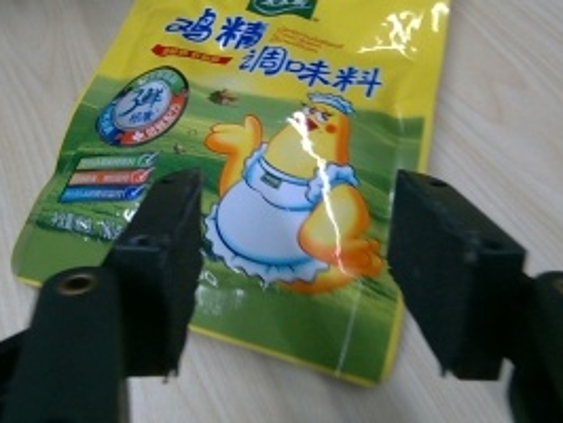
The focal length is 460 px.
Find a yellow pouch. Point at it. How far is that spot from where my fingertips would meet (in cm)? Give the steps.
Where the fingertips would meet: pixel (287, 195), depth ≈ 11.2 cm
Yellow pouch: pixel (265, 79), depth ≈ 18.5 cm
Ahead = object depth - fingertip depth = 18.5 - 11.2 = 7.3 cm
Right of the fingertips ≈ -0.3 cm
Down from the fingertips ≈ -4.3 cm
Straight-line distance = sqrt(ahead^2 + right^2 + down^2) = sqrt(7.3^2 + (-0.3)^2 + (-4.3)^2) = 8.5 cm
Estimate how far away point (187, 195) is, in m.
0.090
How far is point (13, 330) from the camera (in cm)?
16.8
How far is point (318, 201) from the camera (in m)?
0.158
